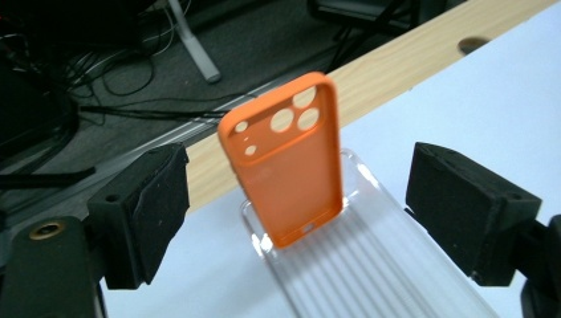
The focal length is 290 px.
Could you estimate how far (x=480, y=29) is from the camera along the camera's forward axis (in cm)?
41.9

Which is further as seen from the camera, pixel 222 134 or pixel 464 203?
pixel 222 134

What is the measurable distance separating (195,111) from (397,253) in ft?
3.71

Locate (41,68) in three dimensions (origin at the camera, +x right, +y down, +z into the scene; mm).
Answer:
(-1101, -419, 1313)

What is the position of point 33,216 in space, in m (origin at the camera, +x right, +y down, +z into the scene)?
(-0.932, 0.218, 1.075)

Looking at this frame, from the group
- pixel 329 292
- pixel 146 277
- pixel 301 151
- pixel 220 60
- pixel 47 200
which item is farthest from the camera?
pixel 220 60

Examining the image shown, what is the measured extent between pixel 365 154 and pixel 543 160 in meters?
0.17

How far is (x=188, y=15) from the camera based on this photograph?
163.7 cm

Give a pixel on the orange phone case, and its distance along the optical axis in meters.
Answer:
(284,159), 0.198 meters

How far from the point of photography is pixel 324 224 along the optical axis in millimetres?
271

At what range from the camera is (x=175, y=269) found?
0.869 ft

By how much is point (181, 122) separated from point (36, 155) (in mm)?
613

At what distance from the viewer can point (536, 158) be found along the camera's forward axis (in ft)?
0.93

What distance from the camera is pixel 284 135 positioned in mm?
187

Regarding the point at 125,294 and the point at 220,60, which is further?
the point at 220,60

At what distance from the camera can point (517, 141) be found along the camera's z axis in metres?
0.30

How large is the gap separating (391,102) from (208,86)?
1105mm

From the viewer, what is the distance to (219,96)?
1273 mm
